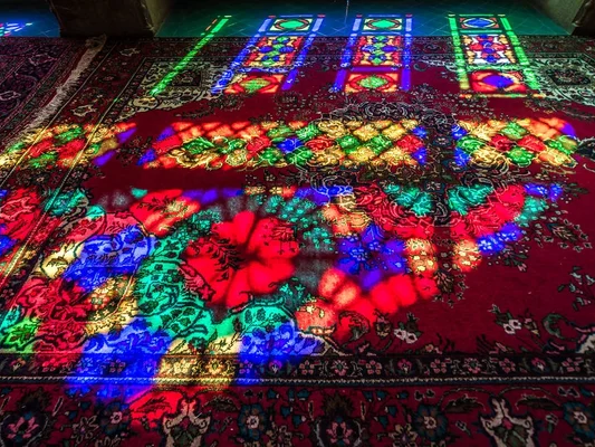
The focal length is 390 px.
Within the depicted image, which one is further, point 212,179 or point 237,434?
point 212,179

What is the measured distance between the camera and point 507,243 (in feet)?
6.00

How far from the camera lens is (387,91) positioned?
2.86 m

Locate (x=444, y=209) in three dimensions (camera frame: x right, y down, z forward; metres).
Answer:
(0.75, -0.07, 2.00)

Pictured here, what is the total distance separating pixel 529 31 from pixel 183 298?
3686 millimetres

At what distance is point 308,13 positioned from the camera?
4.00 m

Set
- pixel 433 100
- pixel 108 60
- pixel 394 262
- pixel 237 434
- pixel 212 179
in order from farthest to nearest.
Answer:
pixel 108 60 → pixel 433 100 → pixel 212 179 → pixel 394 262 → pixel 237 434

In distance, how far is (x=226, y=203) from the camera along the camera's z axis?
6.87ft

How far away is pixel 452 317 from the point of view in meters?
1.57

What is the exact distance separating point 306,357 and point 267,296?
1.04ft

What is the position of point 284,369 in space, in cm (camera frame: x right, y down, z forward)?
(-5, 54, 145)

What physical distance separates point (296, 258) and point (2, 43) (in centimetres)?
377

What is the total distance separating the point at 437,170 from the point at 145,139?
1799mm

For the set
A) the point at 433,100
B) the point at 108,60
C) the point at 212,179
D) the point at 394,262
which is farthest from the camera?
the point at 108,60

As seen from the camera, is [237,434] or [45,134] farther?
[45,134]

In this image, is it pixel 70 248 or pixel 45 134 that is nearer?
pixel 70 248

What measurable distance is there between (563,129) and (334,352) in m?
2.08

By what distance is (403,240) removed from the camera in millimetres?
1869

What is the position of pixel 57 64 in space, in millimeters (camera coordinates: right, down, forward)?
(-2023, -1341, 3306)

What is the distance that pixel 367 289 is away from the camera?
1.69 m

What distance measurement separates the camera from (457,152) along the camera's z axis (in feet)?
7.62

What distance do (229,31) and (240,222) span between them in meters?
2.50

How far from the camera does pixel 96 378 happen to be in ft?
4.74
